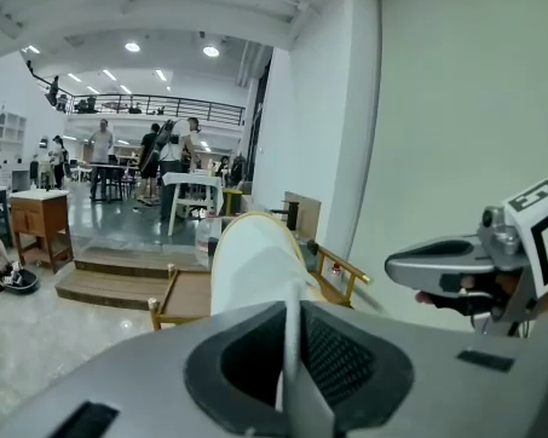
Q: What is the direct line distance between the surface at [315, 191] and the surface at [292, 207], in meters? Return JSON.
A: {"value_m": 0.16}
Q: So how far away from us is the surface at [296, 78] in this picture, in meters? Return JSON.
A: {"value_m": 1.41}
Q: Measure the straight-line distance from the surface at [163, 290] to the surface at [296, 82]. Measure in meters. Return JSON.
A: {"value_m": 2.18}
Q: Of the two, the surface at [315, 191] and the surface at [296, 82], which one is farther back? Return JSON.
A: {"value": "surface at [296, 82]"}
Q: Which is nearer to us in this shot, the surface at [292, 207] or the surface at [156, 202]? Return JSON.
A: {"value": "surface at [292, 207]"}
